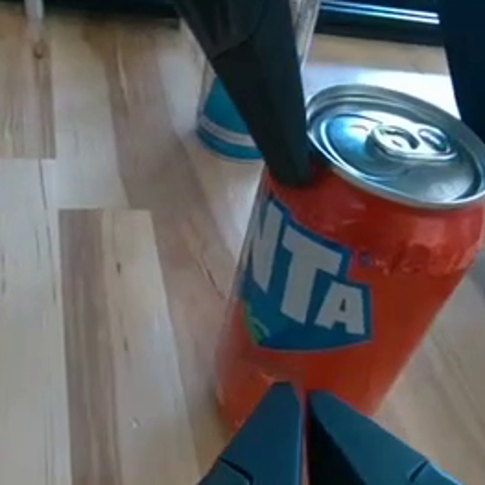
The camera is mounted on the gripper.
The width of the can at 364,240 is two inches.
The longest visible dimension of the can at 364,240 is five inches.
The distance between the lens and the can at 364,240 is six inches.
